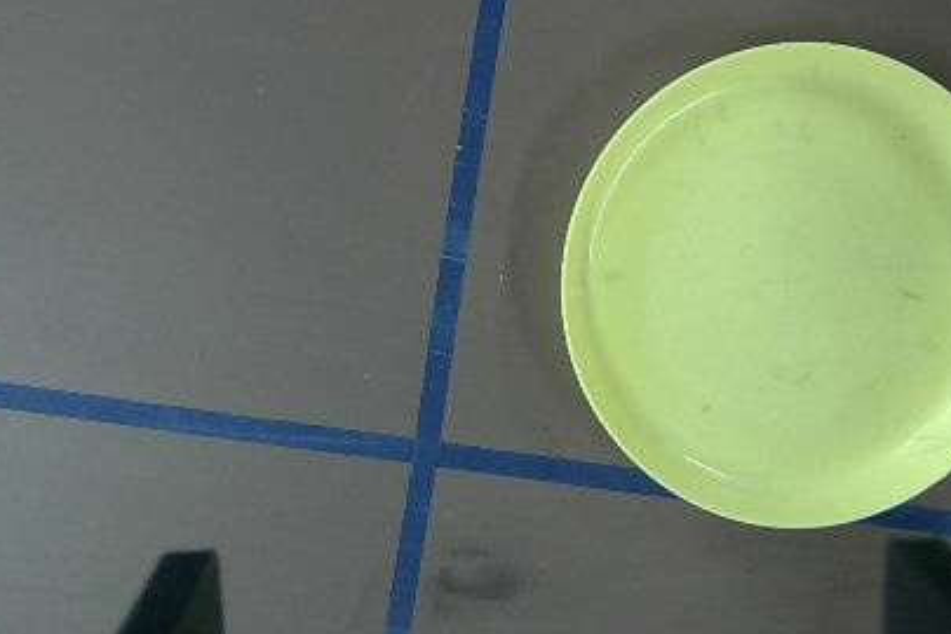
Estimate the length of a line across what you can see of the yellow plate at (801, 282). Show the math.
Actual size ≈ 18.5 cm
Edge pixels: (800, 43), (800, 527)
Size in the image = 527 − 43 = 484 px
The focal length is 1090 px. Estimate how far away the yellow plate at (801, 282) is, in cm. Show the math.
Distance = focal length × actual size / size in the image = 1090 × 18.5 / 484 = 41.7 cm
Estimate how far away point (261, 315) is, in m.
0.42
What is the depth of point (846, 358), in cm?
42.7
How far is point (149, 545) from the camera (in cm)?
41.9
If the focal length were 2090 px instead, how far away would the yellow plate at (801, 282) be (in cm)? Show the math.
Distance = focal length × actual size / size in the image = 2090 × 18.5 / 484 = 79.9 cm
